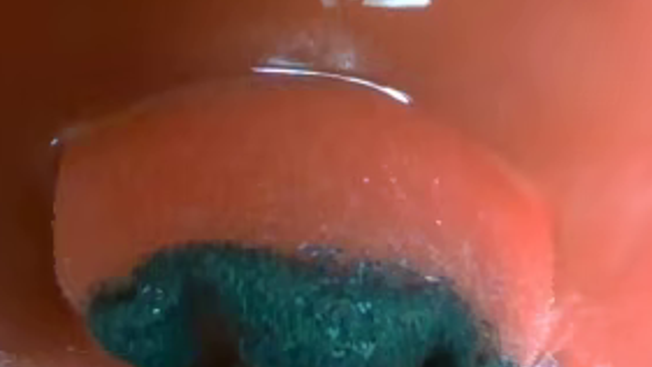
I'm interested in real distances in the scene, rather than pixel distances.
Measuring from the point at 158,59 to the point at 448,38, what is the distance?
0.030m

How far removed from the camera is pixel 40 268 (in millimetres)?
85

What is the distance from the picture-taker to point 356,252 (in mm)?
80

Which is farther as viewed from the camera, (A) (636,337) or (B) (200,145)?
(A) (636,337)

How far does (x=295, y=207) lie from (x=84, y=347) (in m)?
0.033

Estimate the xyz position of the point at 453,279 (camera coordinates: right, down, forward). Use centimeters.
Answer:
(1.4, 1.0, 8.3)

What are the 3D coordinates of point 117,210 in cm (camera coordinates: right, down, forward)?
(-2.2, 0.3, 7.9)

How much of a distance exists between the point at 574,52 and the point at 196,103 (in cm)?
4.0

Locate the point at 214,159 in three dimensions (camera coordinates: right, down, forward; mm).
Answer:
(-12, -3, 78)

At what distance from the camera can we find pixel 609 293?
96 millimetres

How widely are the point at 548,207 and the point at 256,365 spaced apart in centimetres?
3.8

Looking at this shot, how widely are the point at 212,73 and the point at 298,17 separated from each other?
0.011 meters

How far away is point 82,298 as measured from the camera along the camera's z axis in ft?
0.269

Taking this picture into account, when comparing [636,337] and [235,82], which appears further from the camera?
[636,337]

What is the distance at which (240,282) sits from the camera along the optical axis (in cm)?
7.9

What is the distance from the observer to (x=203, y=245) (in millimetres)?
78

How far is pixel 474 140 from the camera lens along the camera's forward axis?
8.4 centimetres

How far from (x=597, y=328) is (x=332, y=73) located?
4.8 centimetres

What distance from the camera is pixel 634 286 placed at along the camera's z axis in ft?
0.316

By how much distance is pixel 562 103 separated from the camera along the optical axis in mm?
83

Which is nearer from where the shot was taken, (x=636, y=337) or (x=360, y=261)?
(x=360, y=261)
